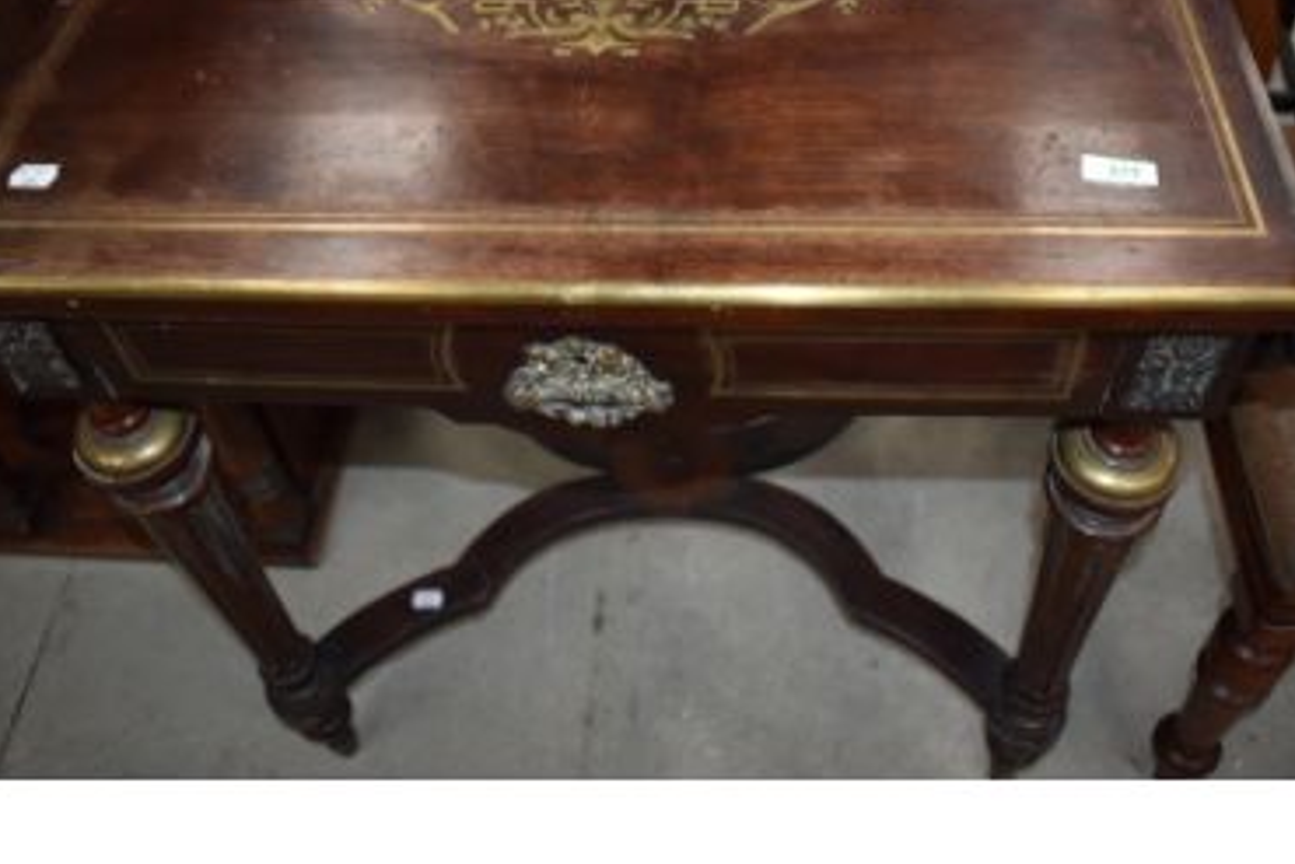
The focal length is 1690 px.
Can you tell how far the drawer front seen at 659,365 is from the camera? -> Looks like 71.4 cm.
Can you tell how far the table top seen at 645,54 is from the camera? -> Looks like 76.5 cm.
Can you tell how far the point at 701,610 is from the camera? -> Looks like 111.1 cm.
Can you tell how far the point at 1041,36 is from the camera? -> Looks like 76.2 cm.
